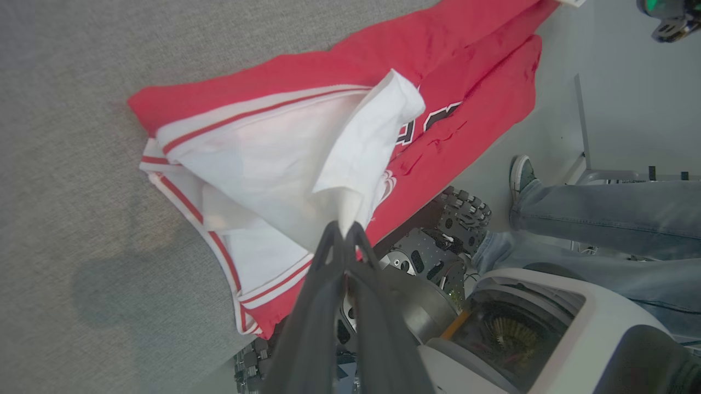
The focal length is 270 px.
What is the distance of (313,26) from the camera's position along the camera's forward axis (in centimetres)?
19.8

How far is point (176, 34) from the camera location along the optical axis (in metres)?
0.154

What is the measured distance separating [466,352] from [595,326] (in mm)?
116

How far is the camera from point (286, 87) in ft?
0.499

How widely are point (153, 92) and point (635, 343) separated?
39.6 cm

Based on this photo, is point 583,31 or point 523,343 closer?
point 523,343

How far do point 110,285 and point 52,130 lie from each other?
91 millimetres

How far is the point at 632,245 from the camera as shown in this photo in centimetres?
64.8

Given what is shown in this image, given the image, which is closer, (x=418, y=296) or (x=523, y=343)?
(x=523, y=343)

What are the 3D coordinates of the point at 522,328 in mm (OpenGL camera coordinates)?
(206, -142, -314)

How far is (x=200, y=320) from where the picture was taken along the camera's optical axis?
18.8 centimetres

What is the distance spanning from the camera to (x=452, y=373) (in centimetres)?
26.1

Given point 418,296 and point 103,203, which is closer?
point 103,203

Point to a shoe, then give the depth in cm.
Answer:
(520,173), 88.5 cm

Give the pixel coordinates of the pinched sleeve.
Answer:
(356,148)

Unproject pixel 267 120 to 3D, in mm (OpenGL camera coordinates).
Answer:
(-44, 47, -141)

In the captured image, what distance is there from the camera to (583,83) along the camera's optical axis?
3.118 ft

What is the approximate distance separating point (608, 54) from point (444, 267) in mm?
926

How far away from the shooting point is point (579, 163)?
119.3cm
